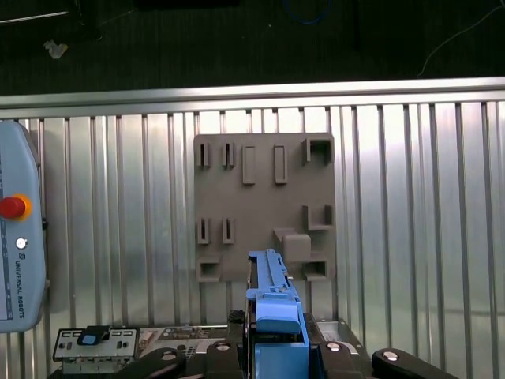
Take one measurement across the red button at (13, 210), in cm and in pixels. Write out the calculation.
True size ~ 2.7 cm
Edges: (13, 197), (13, 218)
Apparent size = 218 - 197 = 21 px
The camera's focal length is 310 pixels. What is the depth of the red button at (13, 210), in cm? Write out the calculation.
Distance = focal length * true size / apparent size = 310 * 2.7 / 21 = 39.9 cm
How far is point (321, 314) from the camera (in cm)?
46.7
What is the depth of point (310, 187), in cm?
45.9
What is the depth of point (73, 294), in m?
0.47
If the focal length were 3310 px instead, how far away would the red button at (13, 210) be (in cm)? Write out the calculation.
Distance = focal length * true size / apparent size = 3310 * 2.7 / 21 = 425.6 cm
